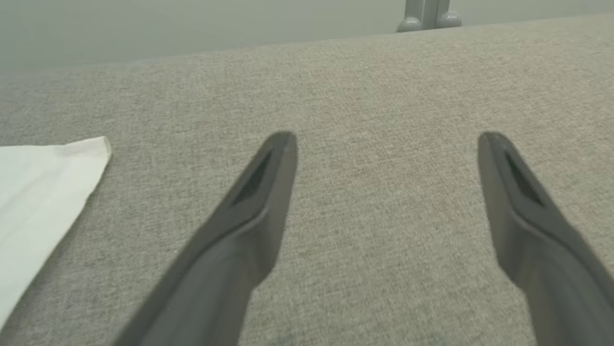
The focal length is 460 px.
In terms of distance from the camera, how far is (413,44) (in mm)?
319

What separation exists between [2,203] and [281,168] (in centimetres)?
14.4

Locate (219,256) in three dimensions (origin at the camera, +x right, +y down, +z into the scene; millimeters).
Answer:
(-13, 13, 76)

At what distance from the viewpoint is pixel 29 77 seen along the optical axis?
0.967ft

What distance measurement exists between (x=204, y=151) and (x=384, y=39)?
176mm

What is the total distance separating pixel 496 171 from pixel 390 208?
3.79 inches

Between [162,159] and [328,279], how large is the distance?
0.327 ft

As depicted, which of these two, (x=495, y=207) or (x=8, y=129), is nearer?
(x=495, y=207)

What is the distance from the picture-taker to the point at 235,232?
8.0 centimetres

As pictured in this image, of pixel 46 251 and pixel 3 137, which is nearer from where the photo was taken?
pixel 46 251

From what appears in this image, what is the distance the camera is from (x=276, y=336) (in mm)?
148

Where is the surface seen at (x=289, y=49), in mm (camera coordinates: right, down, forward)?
(-12, -86, 313)

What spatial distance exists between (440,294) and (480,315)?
0.047 feet

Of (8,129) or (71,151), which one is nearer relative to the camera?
(71,151)

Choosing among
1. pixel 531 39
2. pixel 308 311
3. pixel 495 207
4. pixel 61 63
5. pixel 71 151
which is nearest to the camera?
pixel 495 207

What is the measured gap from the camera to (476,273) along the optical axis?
0.16 meters

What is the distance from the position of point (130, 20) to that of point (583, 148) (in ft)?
1.80

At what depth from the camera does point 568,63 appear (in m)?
0.28

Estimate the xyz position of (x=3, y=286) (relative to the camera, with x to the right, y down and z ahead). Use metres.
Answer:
(-0.094, 0.035, 0.158)

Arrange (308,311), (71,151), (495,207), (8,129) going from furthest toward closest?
(8,129) → (71,151) → (308,311) → (495,207)

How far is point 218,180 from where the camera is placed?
20.1cm

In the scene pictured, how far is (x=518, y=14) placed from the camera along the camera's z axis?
0.69m

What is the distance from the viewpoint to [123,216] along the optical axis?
7.44 inches
